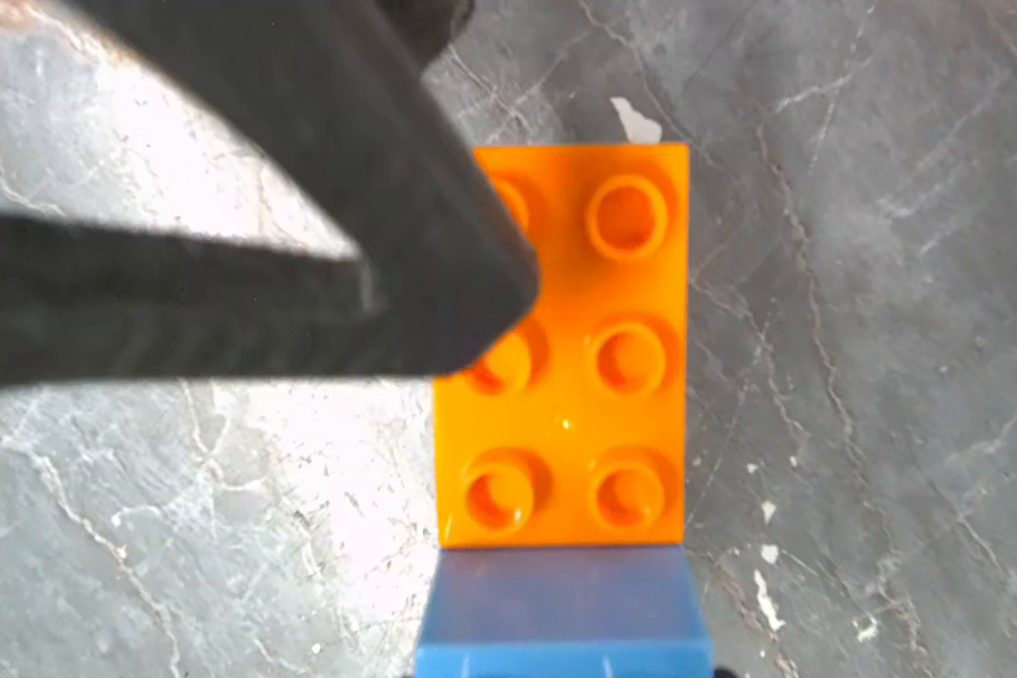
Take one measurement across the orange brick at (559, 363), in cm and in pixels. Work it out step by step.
Physical size ≈ 4.6 cm
Edges: (556, 545), (563, 146)
Apparent size = √((563 - 556)² + (545 - 146)²) = 399 px
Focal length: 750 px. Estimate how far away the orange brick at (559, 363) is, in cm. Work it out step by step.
Depth = focal length × physical size / apparent size = 750 × 4.6 / 399 = 8.6 cm
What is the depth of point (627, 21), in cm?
14.2
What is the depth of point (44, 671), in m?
0.163
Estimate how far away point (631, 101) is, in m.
0.144
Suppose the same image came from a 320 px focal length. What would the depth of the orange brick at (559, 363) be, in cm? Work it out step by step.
Depth = focal length × physical size / apparent size = 320 × 4.6 / 399 = 3.7 cm
